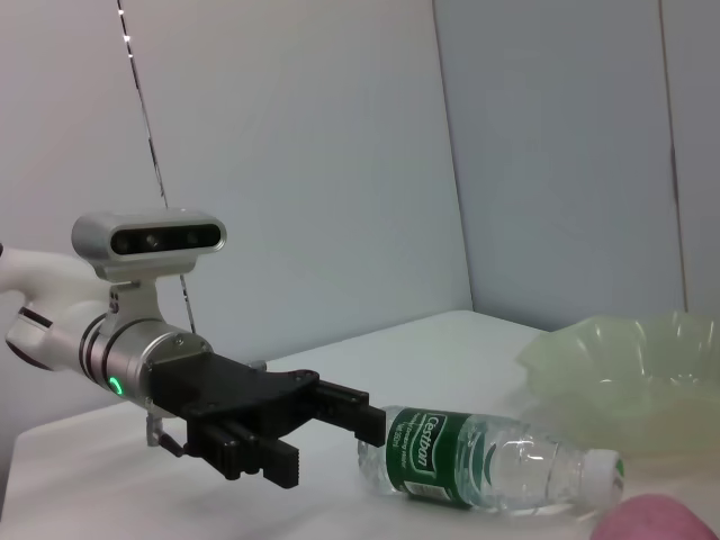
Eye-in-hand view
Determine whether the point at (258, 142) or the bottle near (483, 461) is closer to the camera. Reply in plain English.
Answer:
In the comparison between the point at (258, 142) and the bottle near (483, 461), the closer to the camera is the bottle near (483, 461).
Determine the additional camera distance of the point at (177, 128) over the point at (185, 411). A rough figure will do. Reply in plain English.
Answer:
Depth-wise, the point at (177, 128) exceeds the point at (185, 411) by 0.46 m.
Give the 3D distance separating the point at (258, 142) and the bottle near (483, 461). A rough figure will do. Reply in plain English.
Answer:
The direct distance between the point at (258, 142) and the bottle near (483, 461) works out to 0.57 m.
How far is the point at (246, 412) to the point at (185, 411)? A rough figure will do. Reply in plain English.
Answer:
Measured point to point, the point at (246, 412) and the point at (185, 411) are 0.04 m apart.
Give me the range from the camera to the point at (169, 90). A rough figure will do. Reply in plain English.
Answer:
Relative to the camera, the point at (169, 90) sits at a depth of 0.83 m.
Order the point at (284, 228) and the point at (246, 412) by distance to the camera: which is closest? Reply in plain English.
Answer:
Looking at the point at (284, 228) and the point at (246, 412), the camera sits closer to the point at (246, 412).
